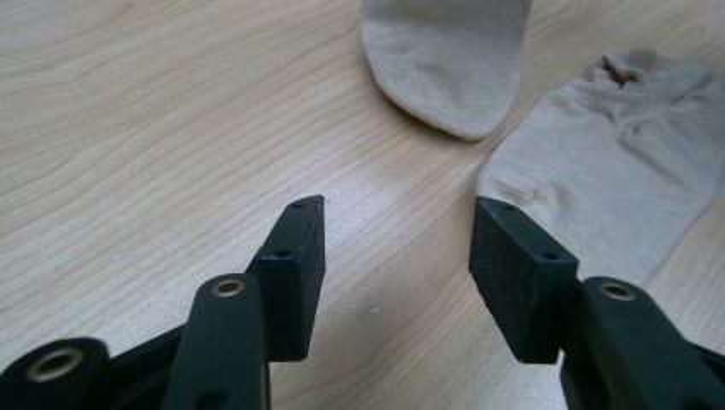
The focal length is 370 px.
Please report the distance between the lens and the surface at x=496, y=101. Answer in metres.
0.183 m
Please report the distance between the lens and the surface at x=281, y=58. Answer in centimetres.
19.7 cm
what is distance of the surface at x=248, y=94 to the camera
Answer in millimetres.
182 mm
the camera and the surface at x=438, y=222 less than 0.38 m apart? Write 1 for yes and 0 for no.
1
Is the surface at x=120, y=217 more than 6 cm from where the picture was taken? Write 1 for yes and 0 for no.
1
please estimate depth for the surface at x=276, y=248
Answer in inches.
3.0 in
